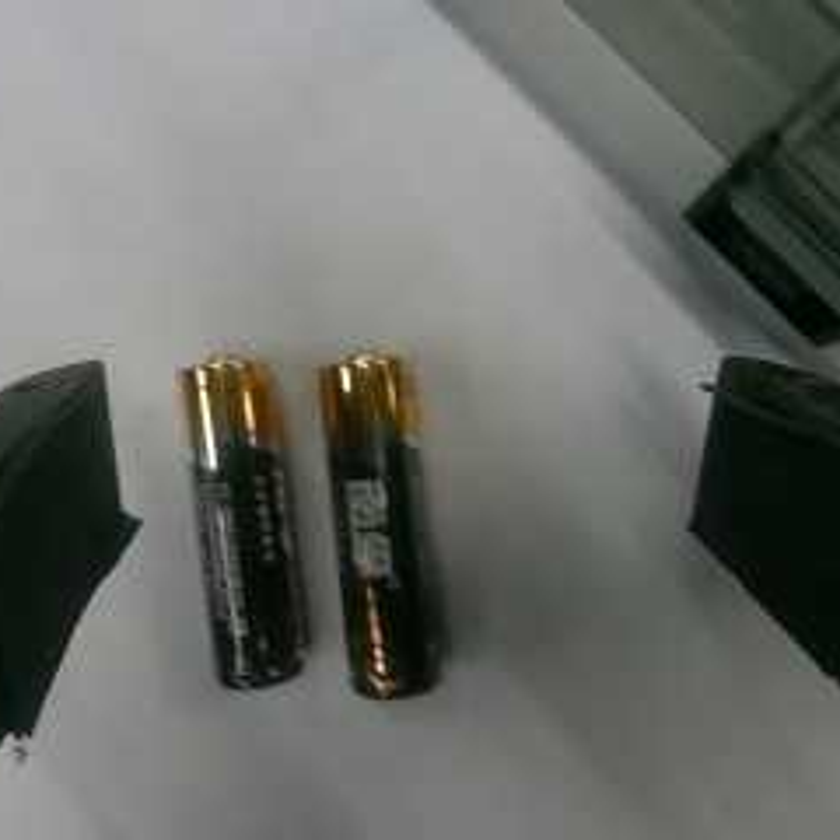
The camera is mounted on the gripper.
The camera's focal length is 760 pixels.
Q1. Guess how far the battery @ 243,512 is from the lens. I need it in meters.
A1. 0.112 m

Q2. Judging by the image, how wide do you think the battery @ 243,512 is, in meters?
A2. 0.014 m

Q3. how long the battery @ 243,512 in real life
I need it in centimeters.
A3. 4.9 cm

